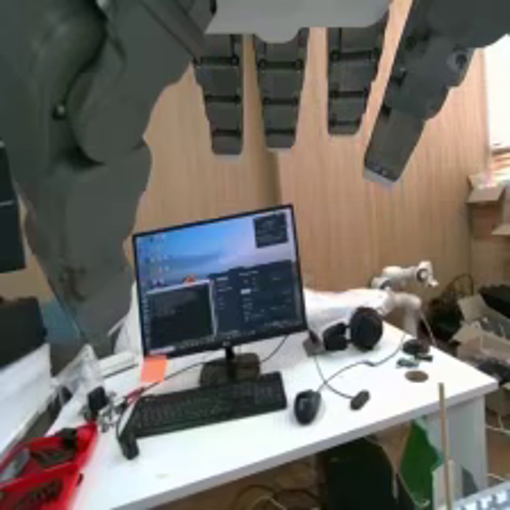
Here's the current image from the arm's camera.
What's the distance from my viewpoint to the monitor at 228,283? 1.032 m
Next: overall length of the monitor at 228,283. 0.529 m
